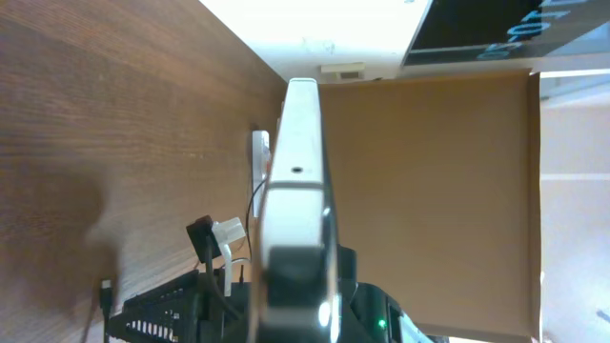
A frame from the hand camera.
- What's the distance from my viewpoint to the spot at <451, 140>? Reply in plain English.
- The depth is 101.1 centimeters.
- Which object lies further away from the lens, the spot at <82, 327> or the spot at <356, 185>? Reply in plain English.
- The spot at <356, 185> is further.
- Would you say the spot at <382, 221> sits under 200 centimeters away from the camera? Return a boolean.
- true
